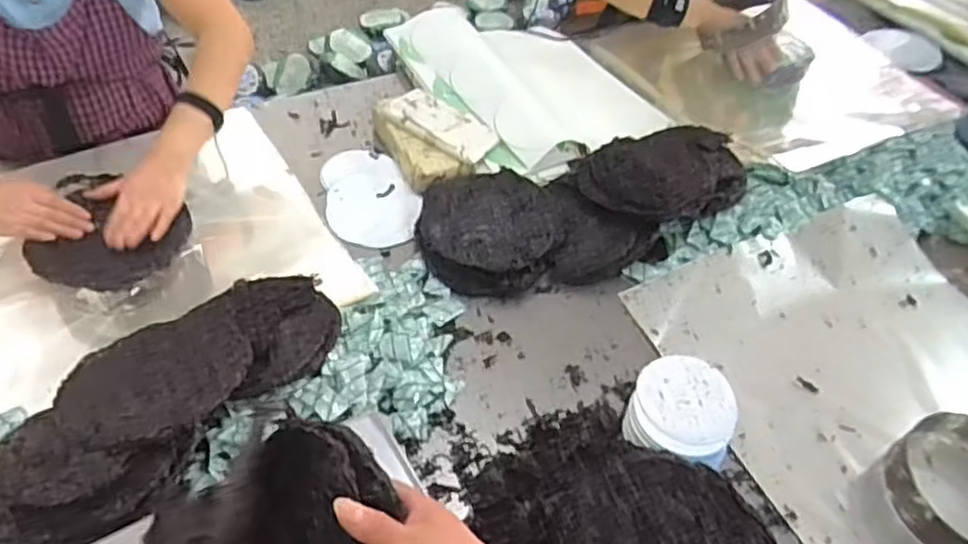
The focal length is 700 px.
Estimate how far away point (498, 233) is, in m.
1.03
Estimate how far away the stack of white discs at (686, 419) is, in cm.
87.0
